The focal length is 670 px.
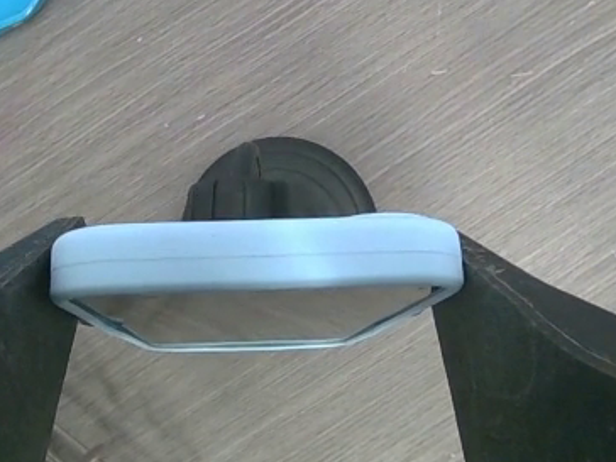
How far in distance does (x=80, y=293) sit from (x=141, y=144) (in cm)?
28.9

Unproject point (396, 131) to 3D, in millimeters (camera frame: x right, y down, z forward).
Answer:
(51, -59, 388)

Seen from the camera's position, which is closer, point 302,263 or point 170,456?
point 302,263

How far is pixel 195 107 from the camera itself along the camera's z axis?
39.3 centimetres

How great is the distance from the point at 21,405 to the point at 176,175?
11.28 inches

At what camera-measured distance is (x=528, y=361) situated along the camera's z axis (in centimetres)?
9.9

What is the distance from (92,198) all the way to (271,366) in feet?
0.475

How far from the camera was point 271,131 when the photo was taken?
15.38 inches

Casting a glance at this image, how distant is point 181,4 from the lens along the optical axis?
0.397 m

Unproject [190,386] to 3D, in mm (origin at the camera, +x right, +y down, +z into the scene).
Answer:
(-68, 88, 383)

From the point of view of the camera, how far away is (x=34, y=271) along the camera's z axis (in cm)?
11.7

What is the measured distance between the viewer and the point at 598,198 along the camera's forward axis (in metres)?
0.382

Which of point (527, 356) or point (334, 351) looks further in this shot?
point (334, 351)

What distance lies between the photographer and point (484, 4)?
1.281 ft

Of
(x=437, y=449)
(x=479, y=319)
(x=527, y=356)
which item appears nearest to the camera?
(x=527, y=356)

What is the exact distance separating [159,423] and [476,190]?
0.224 meters

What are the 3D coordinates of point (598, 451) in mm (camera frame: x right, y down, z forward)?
(33, 25, 80)

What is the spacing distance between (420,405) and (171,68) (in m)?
0.243

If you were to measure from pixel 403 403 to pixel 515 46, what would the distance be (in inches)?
8.46

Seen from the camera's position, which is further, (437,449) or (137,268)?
(437,449)

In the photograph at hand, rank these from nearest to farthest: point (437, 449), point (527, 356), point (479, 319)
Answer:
point (527, 356) < point (479, 319) < point (437, 449)

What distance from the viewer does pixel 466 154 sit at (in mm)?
385

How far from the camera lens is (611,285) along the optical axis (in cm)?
37.9
